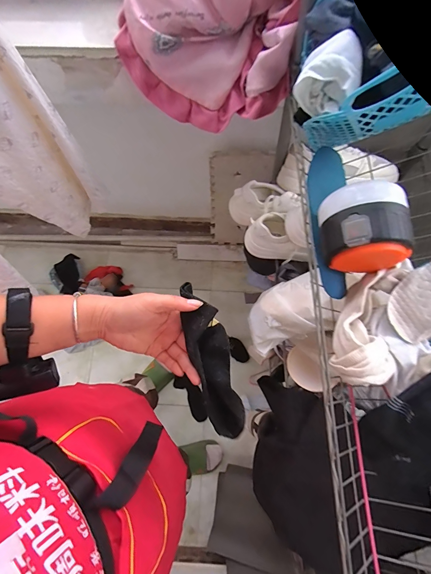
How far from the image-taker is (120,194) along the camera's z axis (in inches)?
50.28

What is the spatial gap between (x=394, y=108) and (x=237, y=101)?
266 mm

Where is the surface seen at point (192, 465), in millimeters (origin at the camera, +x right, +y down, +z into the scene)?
(-90, 692, 1173)

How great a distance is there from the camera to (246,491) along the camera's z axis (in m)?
1.03

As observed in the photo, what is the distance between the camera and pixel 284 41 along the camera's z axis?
1.443ft

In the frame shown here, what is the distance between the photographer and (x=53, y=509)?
263 millimetres

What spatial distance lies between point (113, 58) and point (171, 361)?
1.765ft

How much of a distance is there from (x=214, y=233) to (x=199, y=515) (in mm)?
1127

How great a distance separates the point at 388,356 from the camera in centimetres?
37.2

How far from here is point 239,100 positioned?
530mm

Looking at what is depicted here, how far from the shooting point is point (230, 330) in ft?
4.40

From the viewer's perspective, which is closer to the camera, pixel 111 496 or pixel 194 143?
pixel 111 496

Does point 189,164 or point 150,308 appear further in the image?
point 189,164

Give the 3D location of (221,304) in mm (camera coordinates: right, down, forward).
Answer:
(28, 80, 1392)

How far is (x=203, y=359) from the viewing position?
0.36m

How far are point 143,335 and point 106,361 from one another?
105.5 centimetres

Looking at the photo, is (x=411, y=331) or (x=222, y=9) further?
(x=222, y=9)

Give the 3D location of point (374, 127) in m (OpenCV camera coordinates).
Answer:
(0.219, -0.219, 0.416)

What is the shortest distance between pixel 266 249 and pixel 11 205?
20.29 inches

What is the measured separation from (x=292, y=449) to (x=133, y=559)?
0.39 metres

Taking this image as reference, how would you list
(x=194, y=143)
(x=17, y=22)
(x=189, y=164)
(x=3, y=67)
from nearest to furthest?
(x=3, y=67)
(x=17, y=22)
(x=194, y=143)
(x=189, y=164)

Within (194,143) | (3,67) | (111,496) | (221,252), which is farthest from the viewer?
(221,252)

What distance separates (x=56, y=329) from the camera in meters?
0.34
